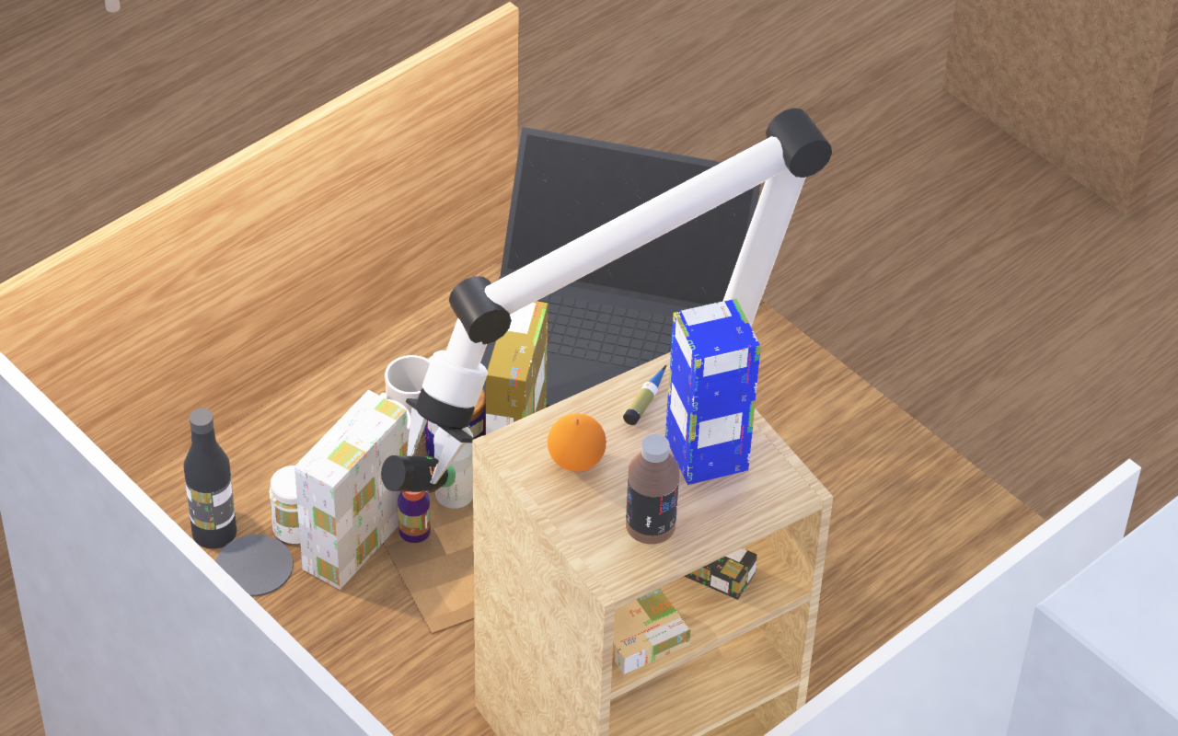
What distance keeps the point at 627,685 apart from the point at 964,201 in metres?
2.221

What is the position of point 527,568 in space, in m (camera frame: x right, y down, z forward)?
(-0.070, 0.229, 3.224)

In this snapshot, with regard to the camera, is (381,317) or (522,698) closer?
(522,698)

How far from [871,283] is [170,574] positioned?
2.065m

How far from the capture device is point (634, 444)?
10.565ft

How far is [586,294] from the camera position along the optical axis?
4.082 meters

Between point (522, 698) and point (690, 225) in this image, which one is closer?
point (522, 698)

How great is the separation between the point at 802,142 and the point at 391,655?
2.853ft

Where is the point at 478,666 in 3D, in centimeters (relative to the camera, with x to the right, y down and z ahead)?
(-13.9, 37.4, 352.3)

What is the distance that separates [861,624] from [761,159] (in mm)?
685

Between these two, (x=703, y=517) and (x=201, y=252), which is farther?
(x=201, y=252)

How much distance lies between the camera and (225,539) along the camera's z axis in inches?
147.86

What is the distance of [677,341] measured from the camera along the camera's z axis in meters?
3.086

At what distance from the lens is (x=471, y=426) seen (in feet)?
12.478

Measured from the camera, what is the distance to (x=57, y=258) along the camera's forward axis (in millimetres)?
3855

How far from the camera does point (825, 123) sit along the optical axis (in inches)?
210.57

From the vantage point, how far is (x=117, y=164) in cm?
522.7
